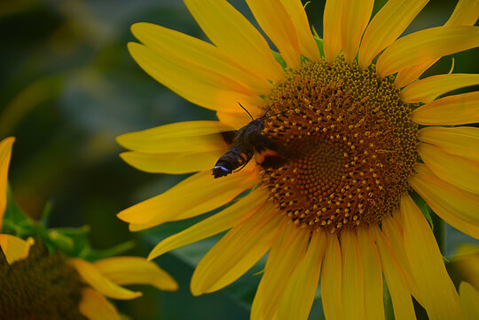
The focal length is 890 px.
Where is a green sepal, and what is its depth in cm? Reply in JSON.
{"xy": [107, 252], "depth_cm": 41.1}
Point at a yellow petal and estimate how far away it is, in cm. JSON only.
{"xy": [197, 54], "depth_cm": 36.6}
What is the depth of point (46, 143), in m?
0.473
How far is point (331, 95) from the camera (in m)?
0.360
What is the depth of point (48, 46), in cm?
49.1
